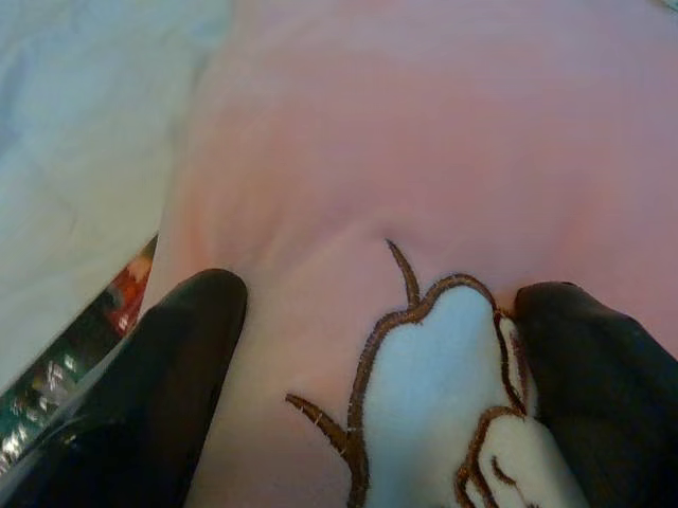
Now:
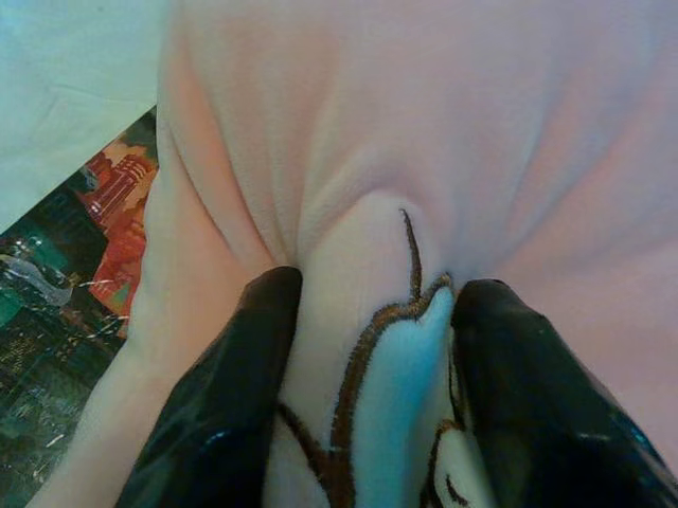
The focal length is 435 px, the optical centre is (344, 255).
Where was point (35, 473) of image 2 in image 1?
out of view
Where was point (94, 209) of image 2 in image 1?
[121, 325]
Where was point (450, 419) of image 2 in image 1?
moved
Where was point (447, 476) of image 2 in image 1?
moved
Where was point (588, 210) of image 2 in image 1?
hidden
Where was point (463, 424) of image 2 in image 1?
on the gripper
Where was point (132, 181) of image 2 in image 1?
hidden
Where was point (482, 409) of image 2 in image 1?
on the gripper
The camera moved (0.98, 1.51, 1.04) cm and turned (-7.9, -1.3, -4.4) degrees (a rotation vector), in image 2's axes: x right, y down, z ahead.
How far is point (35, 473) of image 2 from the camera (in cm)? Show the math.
In image 1: out of view, so can't triangulate
Depth by eye ≈ 11.7 cm
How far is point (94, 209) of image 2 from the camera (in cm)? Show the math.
In image 1: (121, 325)
Lens distortion: small
Corrected for the turn = (121, 325) rotated by (7.9, 1.3, 4.4) degrees = (133, 248)
Disparity in x = 133 − 94 = 39 px
Pixels from centre = 133 − 344 = -211 px
Depth = (focal length × move right − pixels from centre × move ahead) / disparity = (435 × 0.98 − (-211) × 1.04) / 39 = (426.3 − (-219.44)) / 39 = 645.74 / 39 = 16.6 cm
